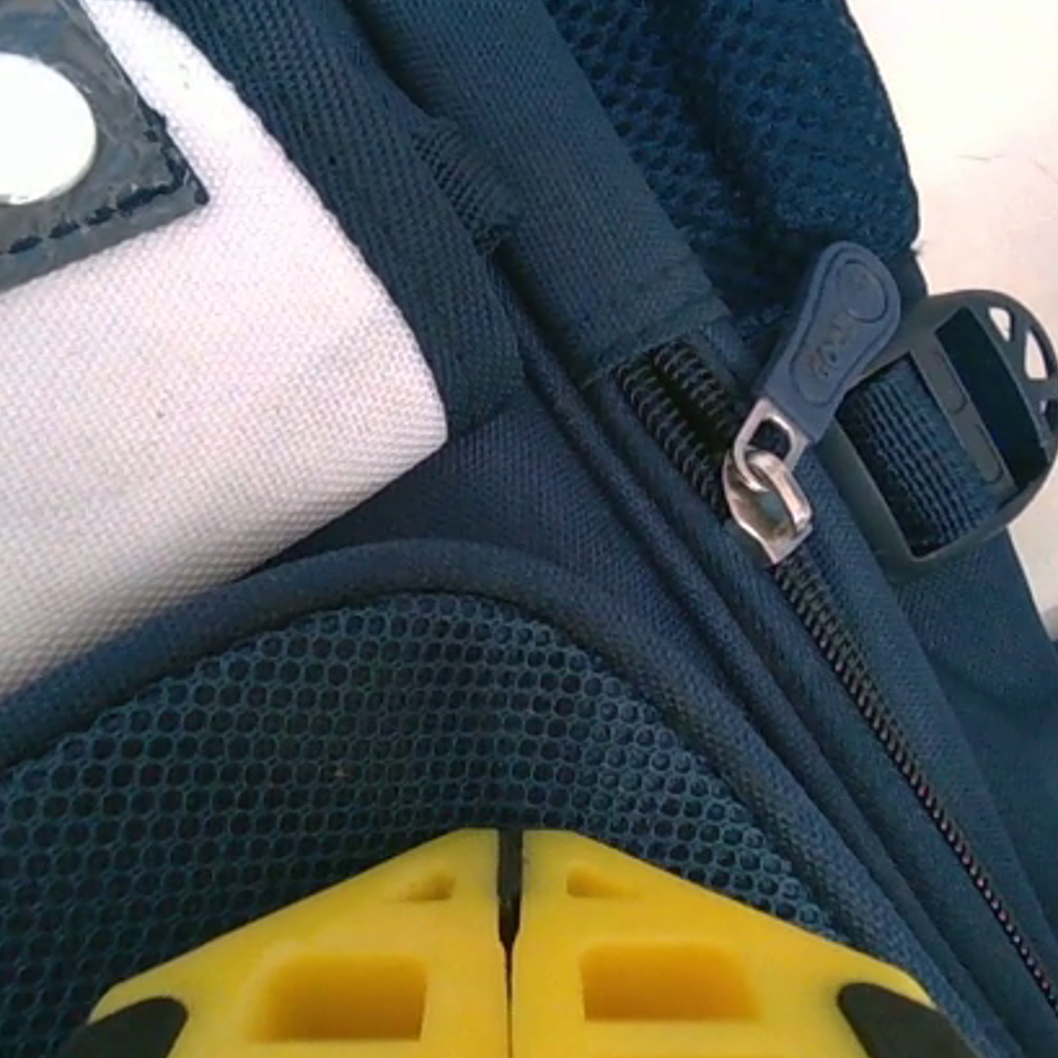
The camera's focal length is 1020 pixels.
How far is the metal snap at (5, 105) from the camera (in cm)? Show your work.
Real size ≈ 1.3 cm
Edge pixels: (5, 53), (5, 203)
Size in pixels = 203 - 53 = 150 px
Depth = focal length * real size / size in pixels = 1020 * 1.3 / 150 = 8.8 cm
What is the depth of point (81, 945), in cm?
7.7
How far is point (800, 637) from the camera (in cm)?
11.4
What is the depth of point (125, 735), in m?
0.079
